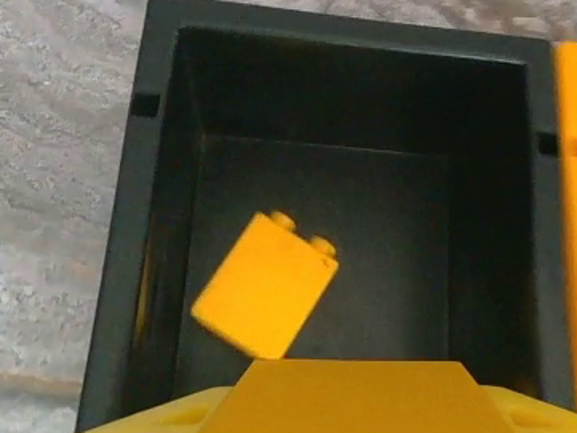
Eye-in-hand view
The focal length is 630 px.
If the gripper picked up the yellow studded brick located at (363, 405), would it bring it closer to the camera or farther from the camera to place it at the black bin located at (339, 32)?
Farther
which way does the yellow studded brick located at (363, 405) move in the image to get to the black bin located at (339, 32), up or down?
Up
